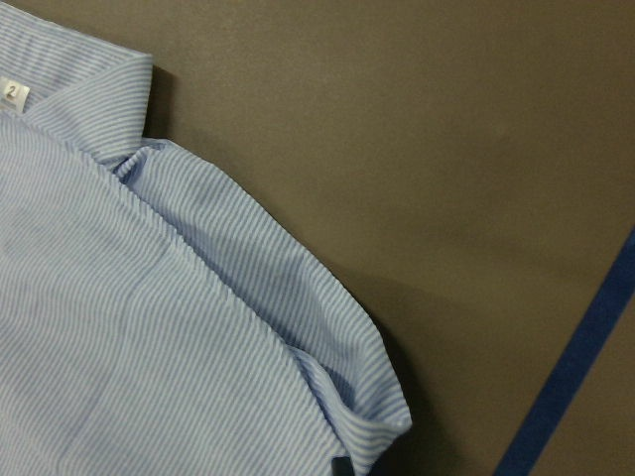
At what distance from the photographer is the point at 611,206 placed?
0.528ft

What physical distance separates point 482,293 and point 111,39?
21.5 centimetres

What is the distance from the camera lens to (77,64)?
232mm

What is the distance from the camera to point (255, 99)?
206 mm

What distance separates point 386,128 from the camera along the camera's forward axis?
18.7cm

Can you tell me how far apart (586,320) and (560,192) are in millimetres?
46

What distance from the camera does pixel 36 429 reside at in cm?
20.8

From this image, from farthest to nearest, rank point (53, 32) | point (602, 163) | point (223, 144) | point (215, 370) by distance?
1. point (53, 32)
2. point (223, 144)
3. point (215, 370)
4. point (602, 163)

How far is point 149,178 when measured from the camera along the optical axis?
0.676 feet

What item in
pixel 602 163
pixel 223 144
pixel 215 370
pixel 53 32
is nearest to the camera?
pixel 602 163

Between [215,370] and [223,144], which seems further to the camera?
[223,144]

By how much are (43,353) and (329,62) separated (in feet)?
0.611

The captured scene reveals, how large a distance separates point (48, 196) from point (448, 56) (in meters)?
0.192

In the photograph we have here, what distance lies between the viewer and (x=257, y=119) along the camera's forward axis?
20.5cm

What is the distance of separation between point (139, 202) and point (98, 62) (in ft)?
0.271

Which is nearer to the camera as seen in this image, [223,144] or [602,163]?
[602,163]

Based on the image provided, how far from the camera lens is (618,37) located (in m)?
0.164

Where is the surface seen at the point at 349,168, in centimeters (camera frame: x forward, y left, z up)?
(19.1, -1.3, 2.8)

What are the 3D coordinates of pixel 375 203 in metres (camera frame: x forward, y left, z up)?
(0.186, -0.023, 0.013)

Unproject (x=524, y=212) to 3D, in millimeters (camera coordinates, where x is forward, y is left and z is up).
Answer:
(169, -76, 9)

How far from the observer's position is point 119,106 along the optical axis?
210 mm

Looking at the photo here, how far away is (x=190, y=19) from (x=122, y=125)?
0.200 feet
